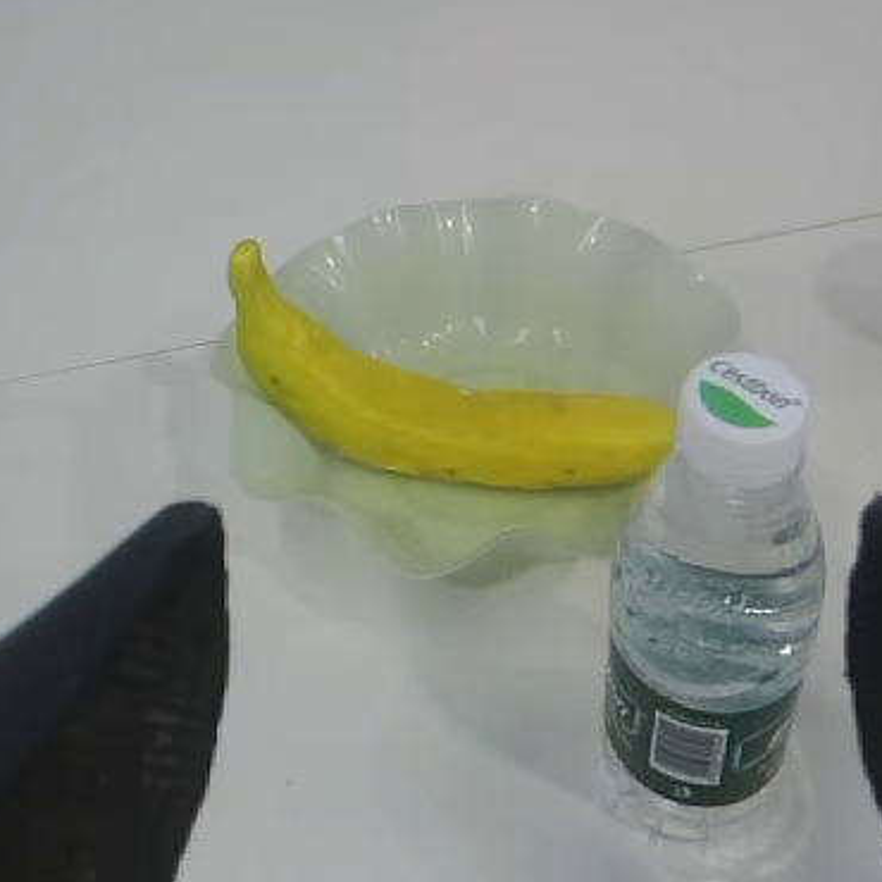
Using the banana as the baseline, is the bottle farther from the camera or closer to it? closer
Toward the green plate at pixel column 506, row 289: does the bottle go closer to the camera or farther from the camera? farther
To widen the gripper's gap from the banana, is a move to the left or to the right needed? right
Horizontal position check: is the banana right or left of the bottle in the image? left
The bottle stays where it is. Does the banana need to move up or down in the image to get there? down
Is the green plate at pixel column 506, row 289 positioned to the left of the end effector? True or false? true
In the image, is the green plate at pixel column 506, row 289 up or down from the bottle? up
